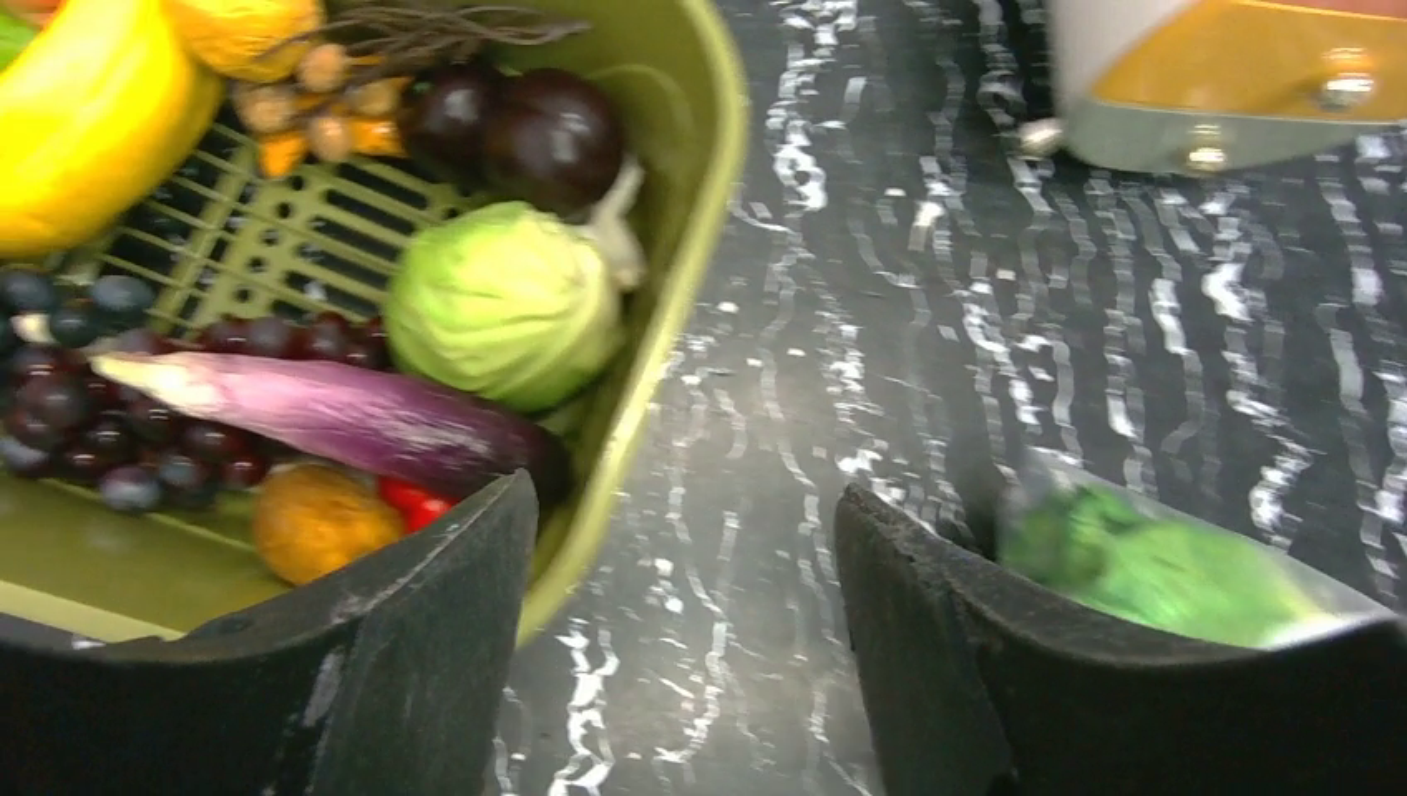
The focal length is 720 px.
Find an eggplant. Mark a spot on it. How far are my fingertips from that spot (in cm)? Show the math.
Where the fingertips would meet: pixel (681, 495), depth ≈ 14.9 cm
Eggplant: pixel (317, 417), depth ≈ 25.7 cm
Forward = object depth - fingertip depth = 25.7 - 14.9 = 10.8 cm
Right of the fingertips ≈ -13.3 cm
Down from the fingertips ≈ -1.4 cm
Straight-line distance = √(forward² + right² + down²) = √(10.8² + (-13.3)² + (-1.4)²) = 17.2 cm
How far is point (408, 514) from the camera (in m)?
0.28
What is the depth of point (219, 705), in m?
0.05
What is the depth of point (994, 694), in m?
0.07
